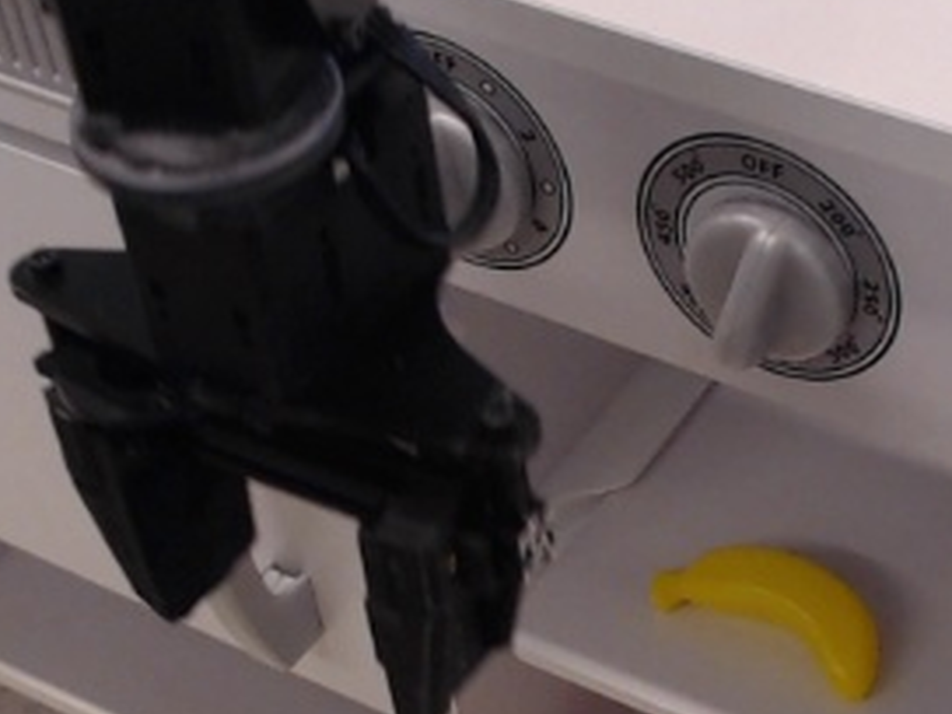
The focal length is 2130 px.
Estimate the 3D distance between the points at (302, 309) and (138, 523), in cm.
6.8
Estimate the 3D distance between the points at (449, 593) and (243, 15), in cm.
9.8
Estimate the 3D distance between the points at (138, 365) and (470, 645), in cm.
7.4
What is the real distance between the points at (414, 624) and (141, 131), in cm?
8.9
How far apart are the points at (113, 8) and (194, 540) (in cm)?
12.2
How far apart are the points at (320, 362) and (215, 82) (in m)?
0.05
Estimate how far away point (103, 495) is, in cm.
37.0
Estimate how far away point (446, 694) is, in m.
0.36
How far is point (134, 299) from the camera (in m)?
0.35
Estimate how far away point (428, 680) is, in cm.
35.5
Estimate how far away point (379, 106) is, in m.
0.33
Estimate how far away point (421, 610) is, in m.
0.34
